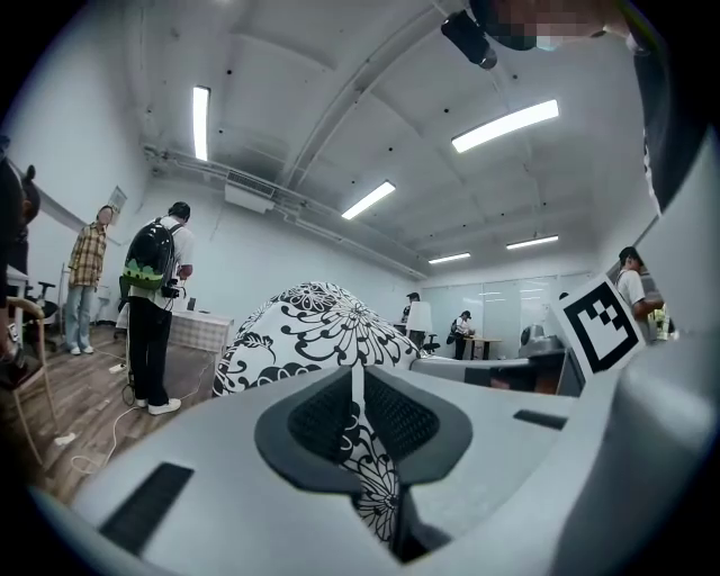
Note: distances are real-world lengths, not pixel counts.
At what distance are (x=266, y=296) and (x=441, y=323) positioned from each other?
5156 millimetres

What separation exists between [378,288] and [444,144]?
4003mm

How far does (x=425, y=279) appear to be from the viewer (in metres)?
6.131

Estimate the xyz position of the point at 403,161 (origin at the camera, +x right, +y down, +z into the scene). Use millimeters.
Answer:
(794, -2188, 2587)

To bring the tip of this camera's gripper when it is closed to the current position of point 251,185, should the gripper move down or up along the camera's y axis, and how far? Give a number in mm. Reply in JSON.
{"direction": "up", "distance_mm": 1753}

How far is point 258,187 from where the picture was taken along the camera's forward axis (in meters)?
2.453

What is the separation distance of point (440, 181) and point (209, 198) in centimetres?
464.8

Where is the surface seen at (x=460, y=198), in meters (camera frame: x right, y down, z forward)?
(2.299, -1.928, 3.250)

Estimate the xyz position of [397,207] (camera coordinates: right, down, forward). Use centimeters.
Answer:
(96.2, -189.0, 392.7)

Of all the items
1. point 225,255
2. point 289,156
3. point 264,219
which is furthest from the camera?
point 264,219

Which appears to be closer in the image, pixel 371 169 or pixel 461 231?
pixel 371 169

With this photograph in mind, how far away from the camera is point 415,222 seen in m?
4.446

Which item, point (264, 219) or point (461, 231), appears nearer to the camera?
point (264, 219)

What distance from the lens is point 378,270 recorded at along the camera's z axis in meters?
5.279

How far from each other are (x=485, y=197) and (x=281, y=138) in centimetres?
416.8

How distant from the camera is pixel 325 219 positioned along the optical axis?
408.3 centimetres

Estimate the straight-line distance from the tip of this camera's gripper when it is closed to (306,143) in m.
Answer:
2.972

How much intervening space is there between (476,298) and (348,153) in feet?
16.692

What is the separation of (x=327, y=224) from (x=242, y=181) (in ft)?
7.264

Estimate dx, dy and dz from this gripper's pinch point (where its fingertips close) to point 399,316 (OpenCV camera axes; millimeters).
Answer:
(1426, 1096, 5636)

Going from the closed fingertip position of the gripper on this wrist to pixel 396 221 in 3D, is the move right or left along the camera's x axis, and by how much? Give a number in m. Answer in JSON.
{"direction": "right", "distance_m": 1.051}

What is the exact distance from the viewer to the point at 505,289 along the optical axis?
3959 mm

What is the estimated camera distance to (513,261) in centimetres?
391.5

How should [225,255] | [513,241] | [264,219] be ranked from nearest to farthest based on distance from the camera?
[225,255] → [264,219] → [513,241]

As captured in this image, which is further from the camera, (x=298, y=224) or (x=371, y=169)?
(x=298, y=224)

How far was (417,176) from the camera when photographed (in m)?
2.878

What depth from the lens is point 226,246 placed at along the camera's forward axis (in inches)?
109.84
